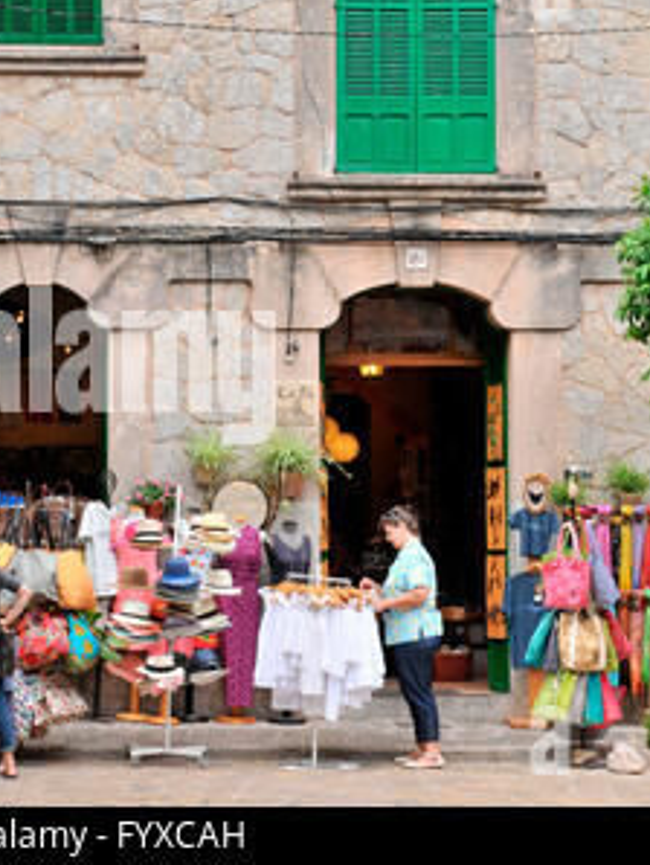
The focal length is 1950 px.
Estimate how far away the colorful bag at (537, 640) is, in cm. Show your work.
Endpoints: (542, 612), (542, 669)
Actual size ≈ 38.8 cm
Apparent size = 669 - 612 = 57 px
Depth = focal length × actual size / apparent size = 1950 × 38.8 / 57 = 1327.4 cm
